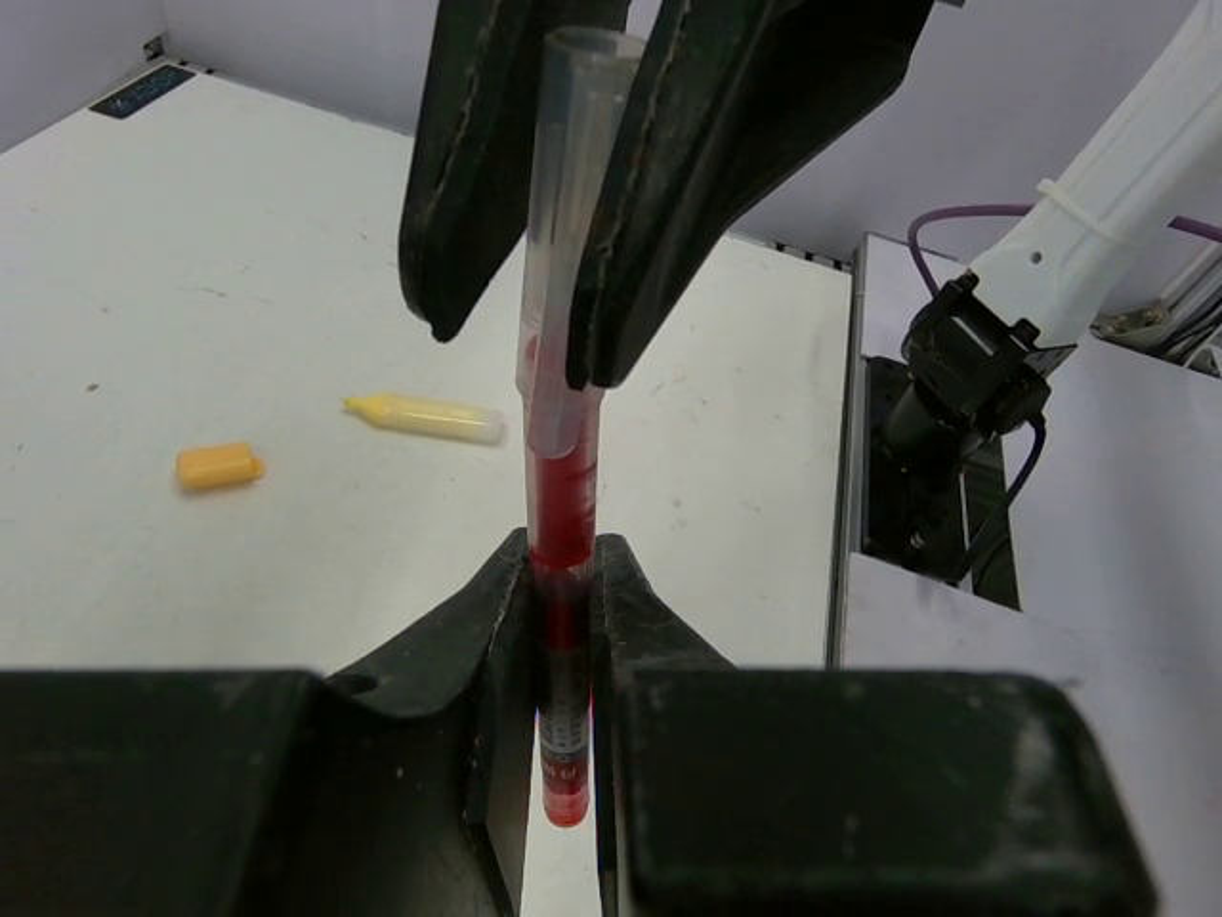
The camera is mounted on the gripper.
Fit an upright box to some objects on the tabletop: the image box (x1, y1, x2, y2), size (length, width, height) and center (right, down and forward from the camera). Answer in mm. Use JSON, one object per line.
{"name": "yellow marker", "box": [176, 443, 265, 489], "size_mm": [43, 20, 17], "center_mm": [-227, 7, 431]}

